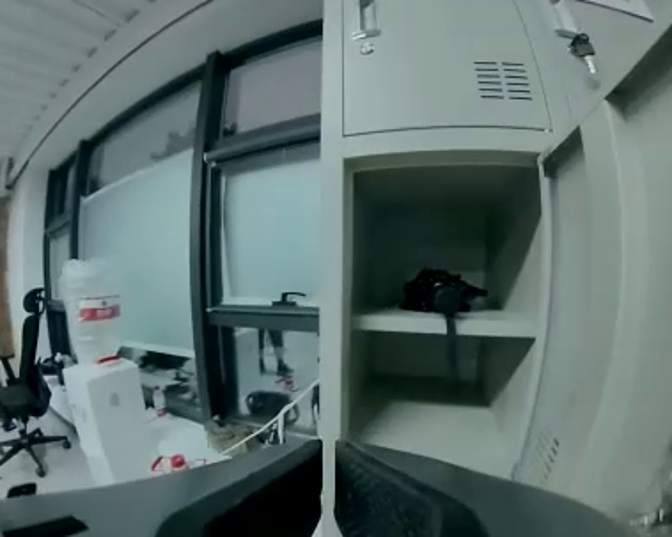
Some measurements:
Q: What distance separates point 562,392 from point 429,107?
[A] 0.357 metres
[B] 1.569 metres
[C] 0.585 metres
[D] 0.958 metres
A: [A]
Q: camera to point 483,263 distance pls
[A] 0.320 metres
[B] 0.654 metres
A: [B]
Q: Which has more distance from the camera: point 429,107 or point 137,147?
[A] point 137,147
[B] point 429,107
A: [A]
